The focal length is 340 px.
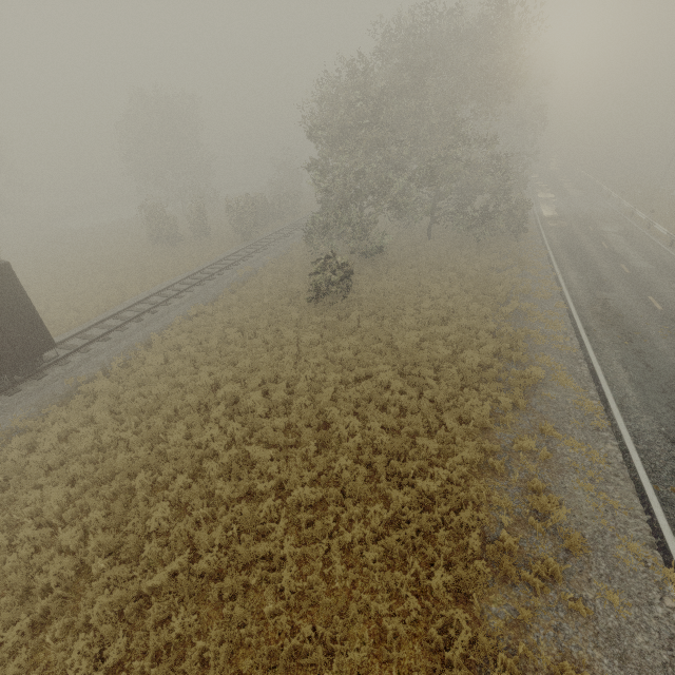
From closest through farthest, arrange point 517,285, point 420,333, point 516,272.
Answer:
point 420,333 → point 517,285 → point 516,272

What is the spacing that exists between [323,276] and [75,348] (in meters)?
12.5

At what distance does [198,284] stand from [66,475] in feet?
47.7

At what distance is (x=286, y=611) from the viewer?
7.18m

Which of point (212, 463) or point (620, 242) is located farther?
point (620, 242)

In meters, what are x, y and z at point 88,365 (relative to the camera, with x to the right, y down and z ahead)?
(-11.20, 1.25, 15.15)

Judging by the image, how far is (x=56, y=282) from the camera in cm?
2570

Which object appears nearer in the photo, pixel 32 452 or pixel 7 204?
pixel 32 452

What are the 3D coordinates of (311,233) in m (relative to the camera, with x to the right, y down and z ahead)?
(-1.84, -7.41, 24.06)

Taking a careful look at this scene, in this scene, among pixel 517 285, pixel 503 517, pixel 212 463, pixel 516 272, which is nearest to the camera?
pixel 503 517

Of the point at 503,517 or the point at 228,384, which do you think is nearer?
the point at 503,517

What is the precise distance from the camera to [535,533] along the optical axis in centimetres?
802

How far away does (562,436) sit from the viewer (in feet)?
34.1

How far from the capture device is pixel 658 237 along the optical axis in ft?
85.6

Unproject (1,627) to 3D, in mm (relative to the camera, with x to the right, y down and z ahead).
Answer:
(-7119, 6135, 7152)

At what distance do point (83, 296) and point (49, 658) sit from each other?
840 inches

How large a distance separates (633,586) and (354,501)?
610cm

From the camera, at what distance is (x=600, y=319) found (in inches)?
624

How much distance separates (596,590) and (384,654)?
4.57 meters

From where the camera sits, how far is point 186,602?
7.41m
